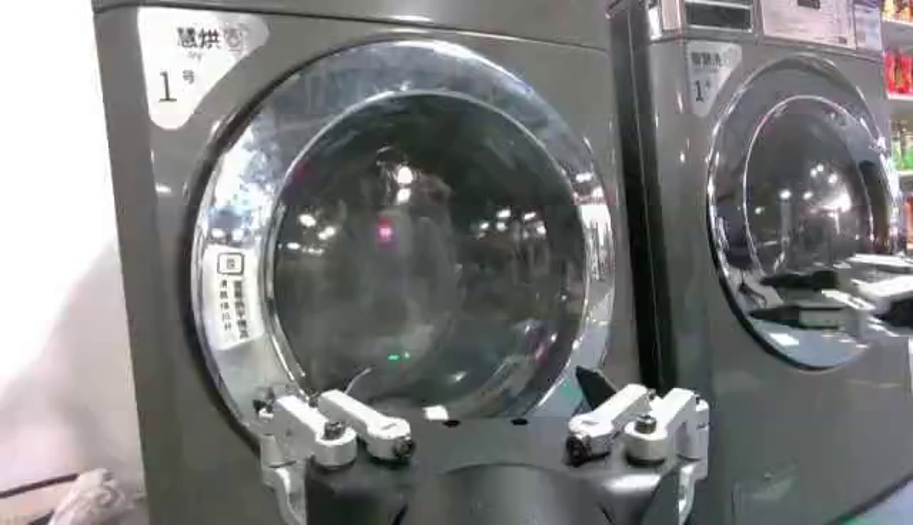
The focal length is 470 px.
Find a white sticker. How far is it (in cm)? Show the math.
Position in the image: (715, 57)
Edges: (713, 42), (713, 102)
Apparent span = 102 - 42 = 60 px
Physical span ≈ 10.0 cm
Distance from the camera = focal length × physical span / apparent span = 470 × 10.0 / 60 = 78.3 cm
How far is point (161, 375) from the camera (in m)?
0.481
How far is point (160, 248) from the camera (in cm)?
47.7
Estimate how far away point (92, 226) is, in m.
1.112
